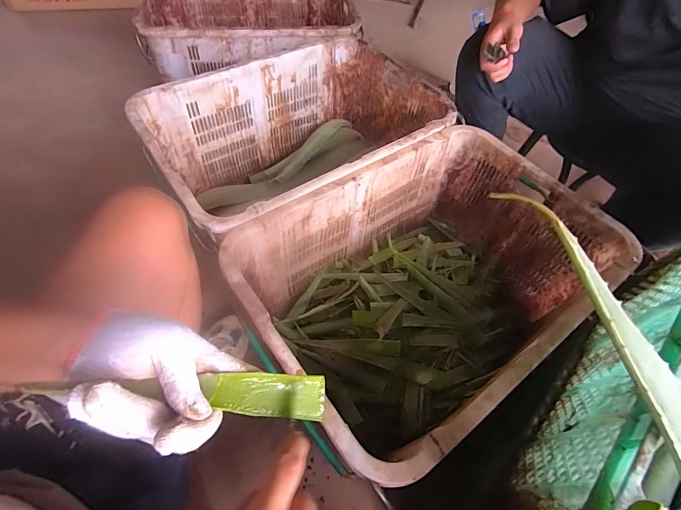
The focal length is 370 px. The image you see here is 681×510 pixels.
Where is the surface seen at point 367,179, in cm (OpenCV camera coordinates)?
(5.6, -15.9, 78.0)

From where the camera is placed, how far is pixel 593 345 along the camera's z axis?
2.090 ft

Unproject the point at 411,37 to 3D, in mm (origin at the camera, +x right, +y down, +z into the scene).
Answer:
(387, -1192, 2038)

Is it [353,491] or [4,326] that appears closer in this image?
[4,326]

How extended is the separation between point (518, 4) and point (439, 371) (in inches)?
31.07

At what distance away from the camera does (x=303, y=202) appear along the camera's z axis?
2.318 ft

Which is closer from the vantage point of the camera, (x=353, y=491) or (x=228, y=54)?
(x=353, y=491)

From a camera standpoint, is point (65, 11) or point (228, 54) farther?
point (65, 11)

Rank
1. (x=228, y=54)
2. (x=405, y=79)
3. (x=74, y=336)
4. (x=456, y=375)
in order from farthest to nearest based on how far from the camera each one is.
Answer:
(x=228, y=54), (x=405, y=79), (x=456, y=375), (x=74, y=336)

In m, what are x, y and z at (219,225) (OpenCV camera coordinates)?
(-0.218, -0.053, 0.667)

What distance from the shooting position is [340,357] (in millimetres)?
745

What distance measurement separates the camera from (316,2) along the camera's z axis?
57.75 inches

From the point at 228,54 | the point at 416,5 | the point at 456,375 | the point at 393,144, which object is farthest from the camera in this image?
the point at 416,5

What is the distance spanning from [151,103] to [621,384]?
41.38 inches

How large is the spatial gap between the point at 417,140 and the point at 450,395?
0.547m

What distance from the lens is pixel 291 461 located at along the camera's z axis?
0.252m

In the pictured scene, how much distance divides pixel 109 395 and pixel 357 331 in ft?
1.811

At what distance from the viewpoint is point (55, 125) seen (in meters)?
1.344

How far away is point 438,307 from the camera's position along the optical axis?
0.789 m

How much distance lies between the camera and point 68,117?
1.365 m

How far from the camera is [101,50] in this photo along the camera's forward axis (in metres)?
1.583

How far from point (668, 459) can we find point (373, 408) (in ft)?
1.433

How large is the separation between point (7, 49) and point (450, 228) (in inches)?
77.68
